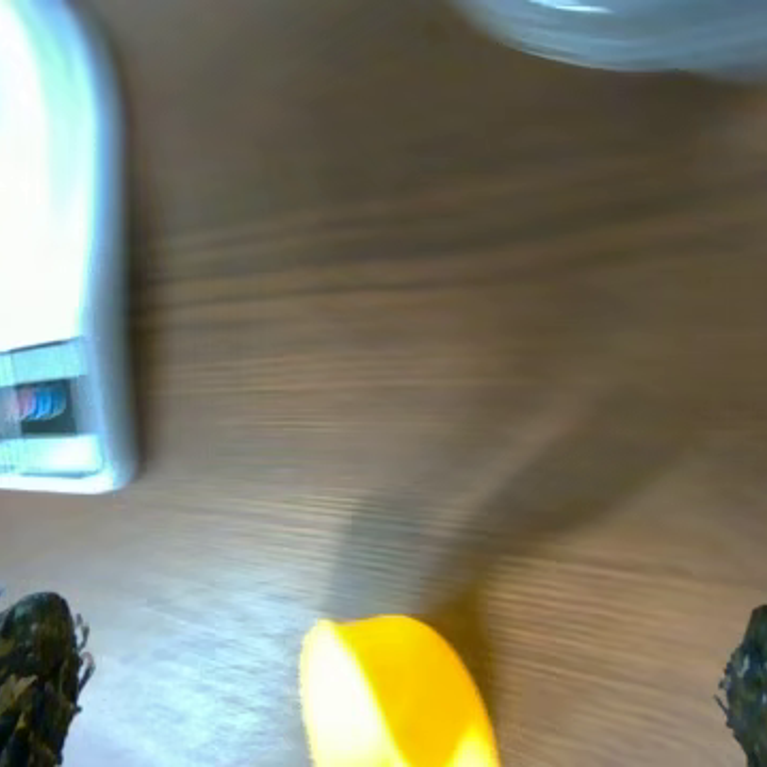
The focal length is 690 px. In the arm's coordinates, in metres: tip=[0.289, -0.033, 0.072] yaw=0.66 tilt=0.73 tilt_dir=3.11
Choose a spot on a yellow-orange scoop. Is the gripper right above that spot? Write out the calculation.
Yellow-orange scoop: at (393, 710)
Where the gripper would land: (618, 532)
Gap right in the picture ≈ -0.036 m
Gap up in the picture ≈ -0.037 m
Picture right, in the arm's axes = (cos(yaw), sin(yaw)) = (cos(0.66), sin(0.66)) = (0.790, 0.613)
Picture up, in the arm's axes = (-sin(yaw), cos(yaw)) = (-0.613, 0.790)
Move = gap right × picture right + gap up × picture up = -0.036 × (0.790, 0.613) + (-0.037) × (-0.613, 0.790) = (-0.006, -0.051) m
Target = tip + move = (0.289, -0.033) + (-0.006, -0.051) = (0.283, -0.084) m
Distance to move = √((-0.006)² + (-0.051)²) = 0.051 m
Lined up (within 0.02 m)? 0.051 ≥ 0.02, so no
